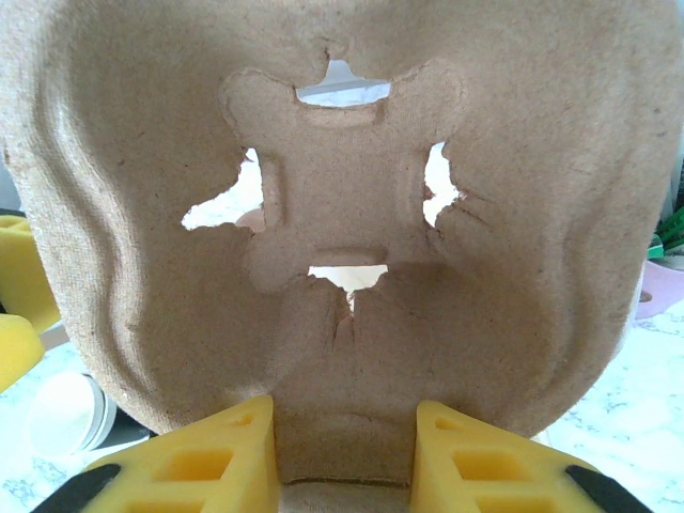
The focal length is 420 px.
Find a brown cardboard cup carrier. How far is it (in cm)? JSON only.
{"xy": [353, 203], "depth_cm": 11.0}
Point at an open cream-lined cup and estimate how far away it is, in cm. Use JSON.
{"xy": [67, 412], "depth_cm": 45.3}
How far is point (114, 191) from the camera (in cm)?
7.5
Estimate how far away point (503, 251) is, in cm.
8.6
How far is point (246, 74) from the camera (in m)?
0.09
